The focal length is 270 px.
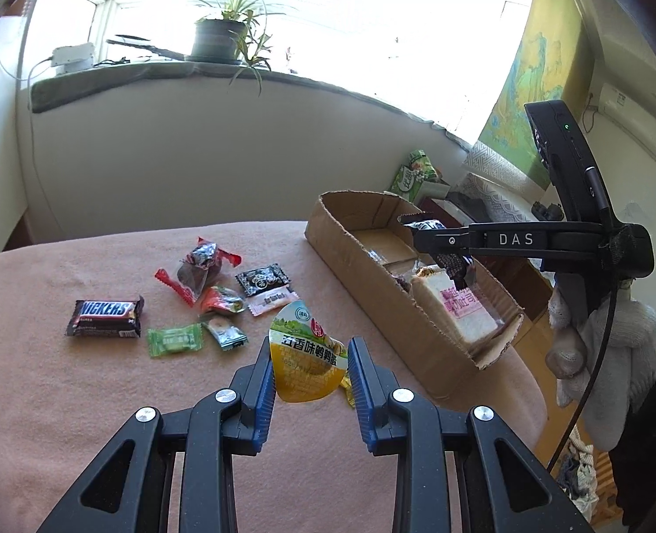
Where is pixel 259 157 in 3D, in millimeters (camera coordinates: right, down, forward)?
(-179, -290, 659)

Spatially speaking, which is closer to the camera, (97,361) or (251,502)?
(251,502)

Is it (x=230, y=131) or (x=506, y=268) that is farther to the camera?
(x=506, y=268)

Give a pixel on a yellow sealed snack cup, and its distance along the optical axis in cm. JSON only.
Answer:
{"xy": [309, 357], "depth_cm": 10.8}

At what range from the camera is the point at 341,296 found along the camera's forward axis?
29.0cm

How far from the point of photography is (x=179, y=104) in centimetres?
46.0

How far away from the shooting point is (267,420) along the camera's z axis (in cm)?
7.7

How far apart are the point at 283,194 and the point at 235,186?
153 mm

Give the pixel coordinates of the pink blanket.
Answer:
(56, 401)

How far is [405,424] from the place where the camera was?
0.228ft

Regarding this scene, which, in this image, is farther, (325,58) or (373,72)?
(373,72)

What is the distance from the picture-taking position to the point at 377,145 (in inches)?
31.98

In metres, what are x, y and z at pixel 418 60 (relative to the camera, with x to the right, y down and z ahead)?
(0.626, -1.380, 1.352)

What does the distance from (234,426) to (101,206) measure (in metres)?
0.726

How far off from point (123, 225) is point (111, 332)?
57.4 centimetres

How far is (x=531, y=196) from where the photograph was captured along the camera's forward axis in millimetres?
1570

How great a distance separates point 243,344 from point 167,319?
0.071 metres

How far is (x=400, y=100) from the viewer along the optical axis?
1553mm

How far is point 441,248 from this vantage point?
18.9 centimetres
